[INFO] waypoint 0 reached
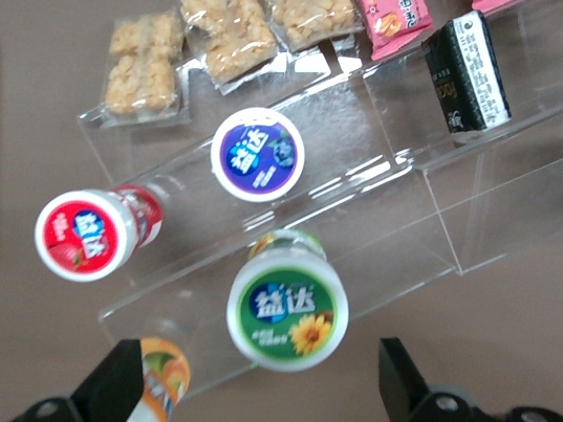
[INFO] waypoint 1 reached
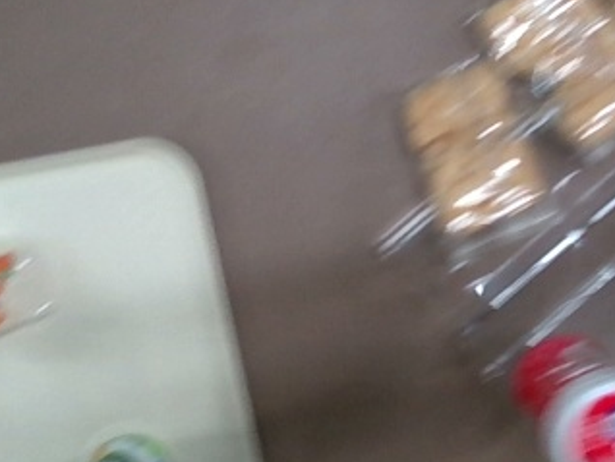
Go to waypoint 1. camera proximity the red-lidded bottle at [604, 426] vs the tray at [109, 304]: The red-lidded bottle
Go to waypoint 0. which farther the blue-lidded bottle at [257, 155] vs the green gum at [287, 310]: The blue-lidded bottle
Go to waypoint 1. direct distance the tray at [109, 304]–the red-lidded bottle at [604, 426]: 30.7 centimetres
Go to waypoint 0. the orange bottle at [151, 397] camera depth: 21.6 centimetres
